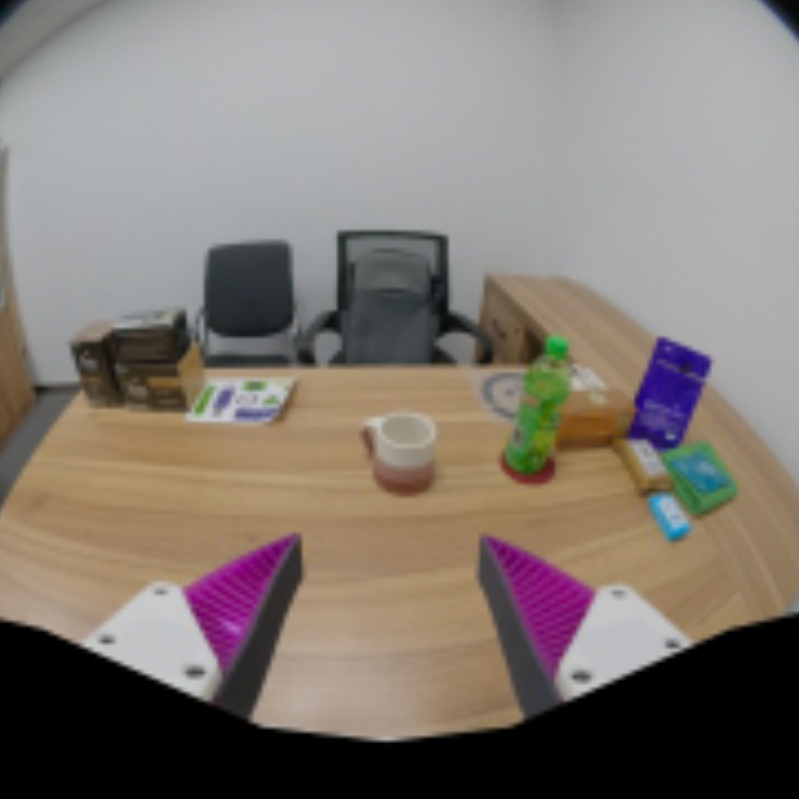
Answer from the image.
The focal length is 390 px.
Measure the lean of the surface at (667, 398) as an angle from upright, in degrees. 11 deg
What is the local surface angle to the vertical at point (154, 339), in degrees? 4 deg
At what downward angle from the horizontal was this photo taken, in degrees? 34 deg
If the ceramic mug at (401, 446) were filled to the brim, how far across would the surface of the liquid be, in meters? 0.064 meters
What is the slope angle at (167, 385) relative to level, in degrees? 89 deg
